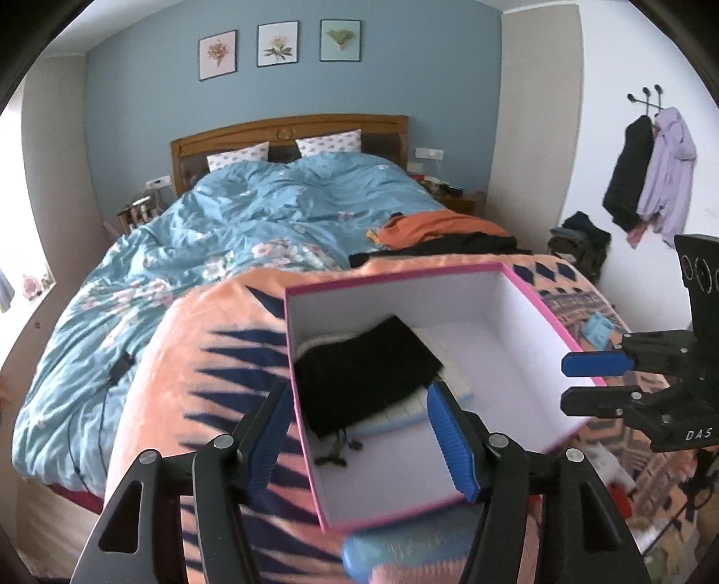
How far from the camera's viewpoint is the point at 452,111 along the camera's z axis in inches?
60.77

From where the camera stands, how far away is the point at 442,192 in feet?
5.76

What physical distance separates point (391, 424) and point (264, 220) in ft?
2.45

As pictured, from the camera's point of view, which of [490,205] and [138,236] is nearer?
[138,236]

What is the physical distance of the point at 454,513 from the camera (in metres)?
0.18

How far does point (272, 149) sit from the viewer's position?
144.3 cm

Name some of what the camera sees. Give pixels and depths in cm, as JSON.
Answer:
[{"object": "blue duvet", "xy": [269, 224], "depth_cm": 78.2}, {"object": "black knitted cloth", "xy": [364, 373], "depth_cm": 27.8}, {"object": "blue case", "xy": [404, 552], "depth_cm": 15.3}, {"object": "white striped cloth", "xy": [454, 373], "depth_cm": 30.0}, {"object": "pink-rimmed white box", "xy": [517, 322], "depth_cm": 32.3}]

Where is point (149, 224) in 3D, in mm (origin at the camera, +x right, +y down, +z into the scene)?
(-970, -429, 952)

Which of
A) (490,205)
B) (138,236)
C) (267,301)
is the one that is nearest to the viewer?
(267,301)

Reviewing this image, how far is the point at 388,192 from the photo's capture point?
109.5 cm

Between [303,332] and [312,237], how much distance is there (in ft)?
1.77

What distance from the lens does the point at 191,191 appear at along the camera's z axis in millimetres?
1211

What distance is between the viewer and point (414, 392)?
0.917ft

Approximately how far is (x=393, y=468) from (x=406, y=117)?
1970 mm

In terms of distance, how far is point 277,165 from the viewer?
1.36 metres

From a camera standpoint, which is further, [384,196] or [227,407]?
[384,196]

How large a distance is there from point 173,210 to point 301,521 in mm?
1449

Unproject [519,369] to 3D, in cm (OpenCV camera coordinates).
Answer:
(21.0, 6.9, 32.0)
